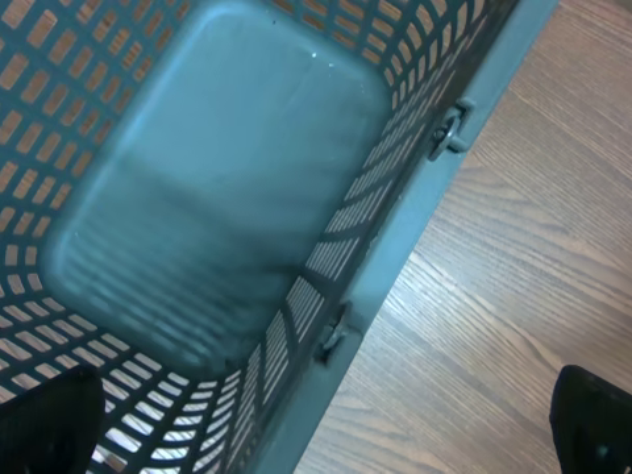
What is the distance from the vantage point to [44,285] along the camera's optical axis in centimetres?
41.4

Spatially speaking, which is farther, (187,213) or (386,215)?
(187,213)

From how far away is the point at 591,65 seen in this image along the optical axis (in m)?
0.484

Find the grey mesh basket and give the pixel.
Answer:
(227, 198)

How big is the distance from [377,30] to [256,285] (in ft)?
0.868

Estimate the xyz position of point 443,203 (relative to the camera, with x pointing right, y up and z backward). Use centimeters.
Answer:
(13.9, 3.7, -46.6)

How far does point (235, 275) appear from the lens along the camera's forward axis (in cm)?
43.2

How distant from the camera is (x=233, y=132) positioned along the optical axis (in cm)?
44.3

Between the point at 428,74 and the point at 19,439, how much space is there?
315 mm

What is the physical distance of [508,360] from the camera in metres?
0.456

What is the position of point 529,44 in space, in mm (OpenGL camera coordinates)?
(96, 87, -190)

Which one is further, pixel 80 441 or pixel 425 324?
pixel 425 324

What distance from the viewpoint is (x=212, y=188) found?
17.26 inches

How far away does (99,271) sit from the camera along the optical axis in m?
0.429

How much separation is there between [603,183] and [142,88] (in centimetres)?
50.7

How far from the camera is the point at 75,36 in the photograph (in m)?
0.331

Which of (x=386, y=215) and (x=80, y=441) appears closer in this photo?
(x=80, y=441)

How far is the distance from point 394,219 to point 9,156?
0.316m
